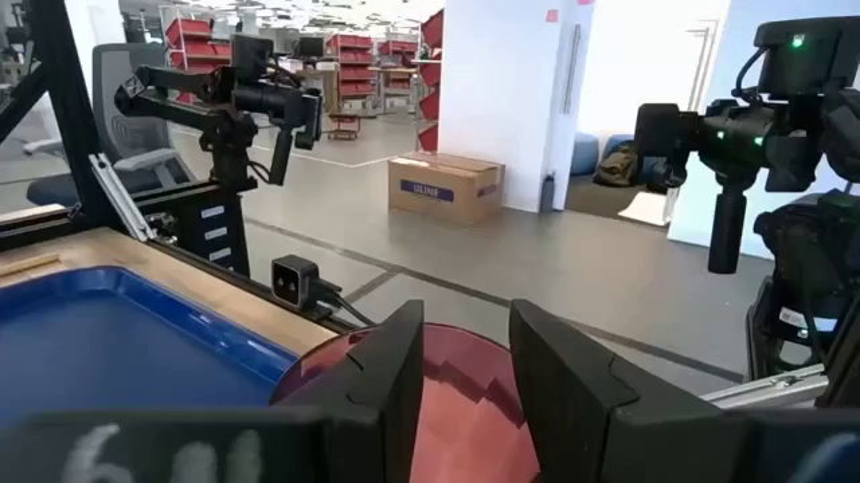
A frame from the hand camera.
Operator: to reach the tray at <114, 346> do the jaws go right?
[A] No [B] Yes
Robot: A
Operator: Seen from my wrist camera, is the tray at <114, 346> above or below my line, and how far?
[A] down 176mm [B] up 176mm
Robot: A
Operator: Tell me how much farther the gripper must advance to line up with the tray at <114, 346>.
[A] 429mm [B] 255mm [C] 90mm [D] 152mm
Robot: B
